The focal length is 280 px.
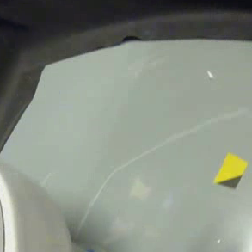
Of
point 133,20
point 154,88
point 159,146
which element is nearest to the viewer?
point 159,146

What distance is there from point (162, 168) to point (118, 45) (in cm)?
41.2

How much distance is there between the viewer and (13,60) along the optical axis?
927 mm

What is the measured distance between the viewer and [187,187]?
392mm

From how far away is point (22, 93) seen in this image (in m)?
0.881

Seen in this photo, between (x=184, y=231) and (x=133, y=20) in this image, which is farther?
(x=133, y=20)

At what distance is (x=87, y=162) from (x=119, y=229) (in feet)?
0.570

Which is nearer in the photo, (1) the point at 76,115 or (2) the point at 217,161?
(2) the point at 217,161

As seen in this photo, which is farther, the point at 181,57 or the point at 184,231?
the point at 181,57

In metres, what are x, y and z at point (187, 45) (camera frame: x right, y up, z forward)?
(0.156, 0.200, 0.595)

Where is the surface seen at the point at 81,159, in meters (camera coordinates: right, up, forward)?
(-0.088, -0.075, 0.543)

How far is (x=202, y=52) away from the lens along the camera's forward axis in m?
0.565

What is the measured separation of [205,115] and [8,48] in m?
0.747

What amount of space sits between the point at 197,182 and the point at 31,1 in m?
0.706

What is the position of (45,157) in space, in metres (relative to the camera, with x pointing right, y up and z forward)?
(-0.183, -0.082, 0.614)

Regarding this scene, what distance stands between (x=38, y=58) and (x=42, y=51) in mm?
36

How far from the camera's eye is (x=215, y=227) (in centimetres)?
33.5

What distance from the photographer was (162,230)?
36.7 cm

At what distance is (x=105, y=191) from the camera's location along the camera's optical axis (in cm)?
46.1

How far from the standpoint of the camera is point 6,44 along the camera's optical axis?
90.3 centimetres

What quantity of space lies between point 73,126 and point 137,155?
0.681 feet

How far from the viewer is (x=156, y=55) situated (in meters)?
0.624

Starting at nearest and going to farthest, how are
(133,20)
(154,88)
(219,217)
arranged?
1. (219,217)
2. (154,88)
3. (133,20)
